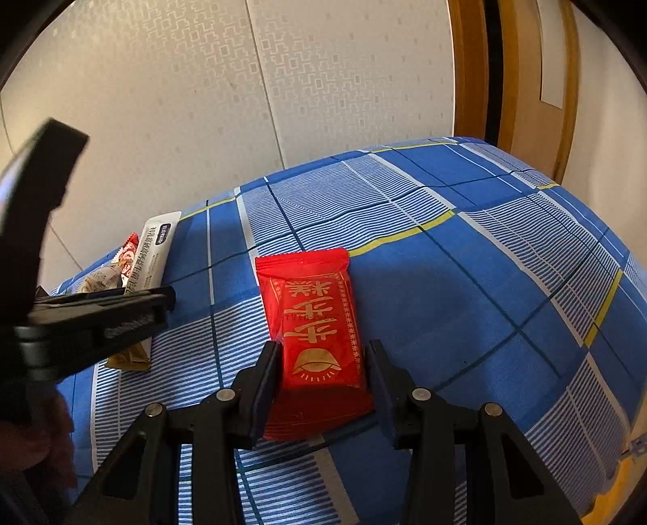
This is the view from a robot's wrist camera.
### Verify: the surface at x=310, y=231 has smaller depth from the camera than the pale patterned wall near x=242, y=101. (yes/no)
Yes.

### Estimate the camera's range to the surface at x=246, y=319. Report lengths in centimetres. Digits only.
15.2

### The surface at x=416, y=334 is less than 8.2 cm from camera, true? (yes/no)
No.

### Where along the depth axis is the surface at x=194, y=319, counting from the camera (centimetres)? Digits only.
15.9

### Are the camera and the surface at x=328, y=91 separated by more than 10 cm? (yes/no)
Yes.

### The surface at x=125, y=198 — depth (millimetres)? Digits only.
256

